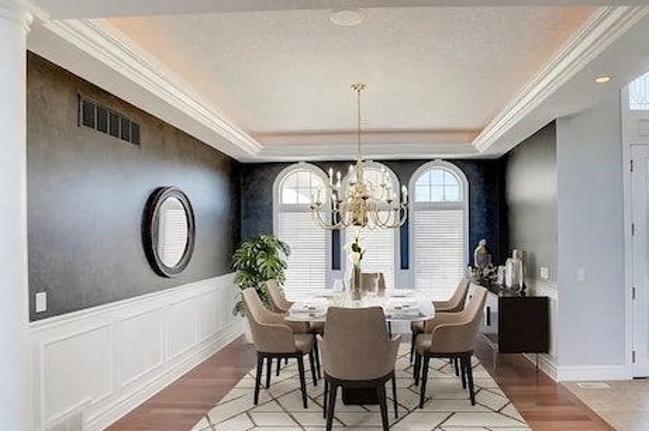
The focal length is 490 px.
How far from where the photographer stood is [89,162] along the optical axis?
13.2 feet

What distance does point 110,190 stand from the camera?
4.29m

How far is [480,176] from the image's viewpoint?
293 inches

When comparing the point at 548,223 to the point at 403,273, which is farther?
the point at 403,273

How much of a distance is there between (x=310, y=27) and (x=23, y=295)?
2.38 metres

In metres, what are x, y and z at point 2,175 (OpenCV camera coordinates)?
(-1.45, -0.18, 2.39)

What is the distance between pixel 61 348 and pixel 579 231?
15.4 ft

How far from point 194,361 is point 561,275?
4.18 m

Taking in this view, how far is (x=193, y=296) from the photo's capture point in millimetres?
5883

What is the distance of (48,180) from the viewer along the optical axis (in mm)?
3567

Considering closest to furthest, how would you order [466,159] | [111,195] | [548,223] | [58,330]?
[58,330]
[111,195]
[548,223]
[466,159]

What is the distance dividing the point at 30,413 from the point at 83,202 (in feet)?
6.04

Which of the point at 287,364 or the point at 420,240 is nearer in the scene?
the point at 287,364

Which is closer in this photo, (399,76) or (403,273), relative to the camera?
(399,76)

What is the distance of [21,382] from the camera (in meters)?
2.39

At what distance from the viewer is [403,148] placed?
703 cm

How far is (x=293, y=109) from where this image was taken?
5728mm

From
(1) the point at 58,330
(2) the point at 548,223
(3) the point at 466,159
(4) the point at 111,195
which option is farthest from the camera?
(3) the point at 466,159

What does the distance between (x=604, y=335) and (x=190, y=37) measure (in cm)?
469

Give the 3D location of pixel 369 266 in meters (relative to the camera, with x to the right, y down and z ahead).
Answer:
(0.72, 0.81, 7.65)

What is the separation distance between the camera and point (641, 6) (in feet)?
8.25

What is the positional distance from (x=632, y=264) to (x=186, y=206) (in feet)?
15.8

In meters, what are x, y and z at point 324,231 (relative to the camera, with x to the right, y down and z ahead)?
(0.02, 0.26, 7.79)
